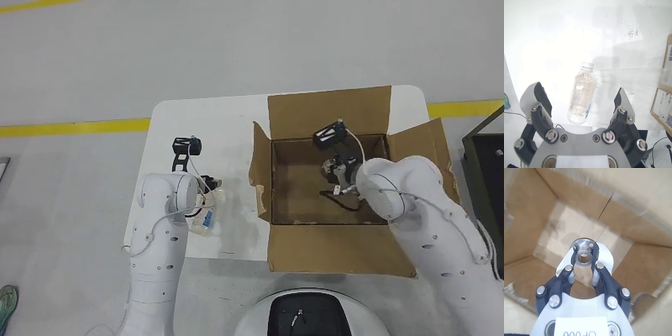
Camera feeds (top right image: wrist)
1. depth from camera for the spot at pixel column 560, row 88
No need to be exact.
Around 26 cm.
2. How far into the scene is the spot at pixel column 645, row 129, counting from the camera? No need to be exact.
Around 29 cm.
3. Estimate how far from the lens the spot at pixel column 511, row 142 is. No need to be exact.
Around 137 cm.
